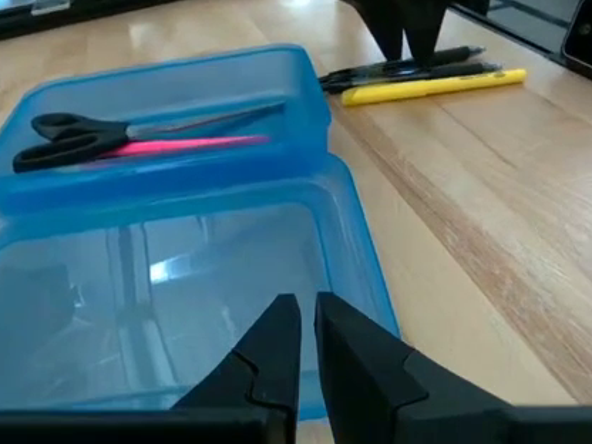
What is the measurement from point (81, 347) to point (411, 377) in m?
0.181

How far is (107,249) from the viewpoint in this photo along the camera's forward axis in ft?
0.815

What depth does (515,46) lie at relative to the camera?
0.396 meters

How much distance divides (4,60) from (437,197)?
1.601ft

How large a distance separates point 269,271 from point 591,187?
0.181 metres

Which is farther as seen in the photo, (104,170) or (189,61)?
(189,61)

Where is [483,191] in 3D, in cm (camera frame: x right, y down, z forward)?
(10.3, -1.7, 26.4)

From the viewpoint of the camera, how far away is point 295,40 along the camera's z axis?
44.9 centimetres

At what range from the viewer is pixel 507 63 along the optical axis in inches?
14.82

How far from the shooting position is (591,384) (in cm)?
17.9

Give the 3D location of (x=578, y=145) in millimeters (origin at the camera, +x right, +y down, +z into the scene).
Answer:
(168, -46, 289)

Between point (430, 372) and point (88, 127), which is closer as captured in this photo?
point (430, 372)

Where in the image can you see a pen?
(184, 145)

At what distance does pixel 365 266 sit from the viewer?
225 mm

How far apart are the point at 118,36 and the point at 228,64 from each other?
23.1 centimetres

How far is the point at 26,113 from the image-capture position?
0.326 m

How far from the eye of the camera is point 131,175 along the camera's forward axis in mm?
260

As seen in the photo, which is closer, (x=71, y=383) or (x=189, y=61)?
(x=71, y=383)
